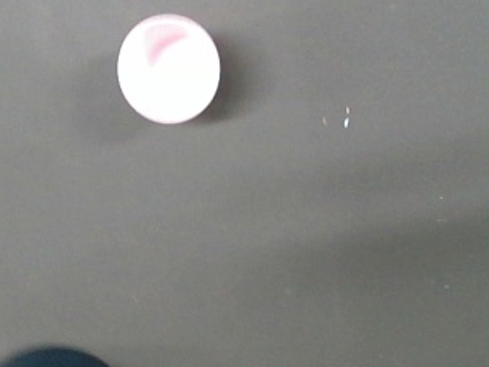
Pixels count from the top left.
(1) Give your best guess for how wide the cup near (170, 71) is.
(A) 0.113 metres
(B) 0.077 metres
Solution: B
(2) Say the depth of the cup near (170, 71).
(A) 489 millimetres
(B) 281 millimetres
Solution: A
